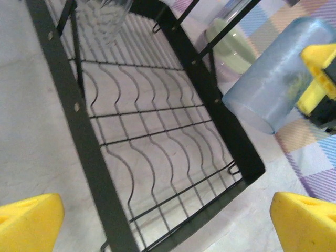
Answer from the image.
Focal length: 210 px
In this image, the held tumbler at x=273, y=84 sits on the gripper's right.
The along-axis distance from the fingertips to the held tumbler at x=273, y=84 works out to 172 mm.
